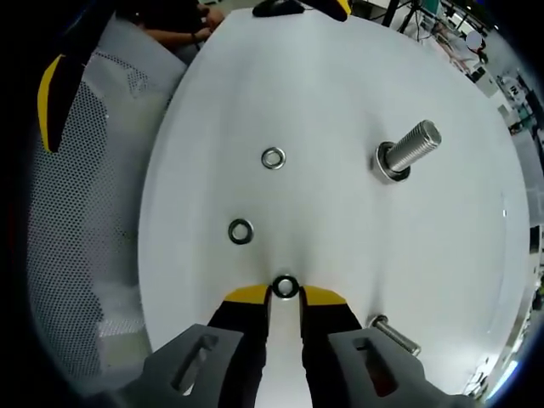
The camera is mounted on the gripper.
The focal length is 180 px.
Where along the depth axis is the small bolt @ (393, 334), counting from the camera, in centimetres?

Roughly 8.5 cm.

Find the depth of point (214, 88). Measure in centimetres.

Roughly 15.7 cm.

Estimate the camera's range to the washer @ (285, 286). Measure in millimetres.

Roughly 123 mm.

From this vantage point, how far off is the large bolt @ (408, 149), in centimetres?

Roughly 9.3 cm.

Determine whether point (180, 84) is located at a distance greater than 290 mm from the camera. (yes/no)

No.

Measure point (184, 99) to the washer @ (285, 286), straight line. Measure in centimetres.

Roughly 21.4 cm.

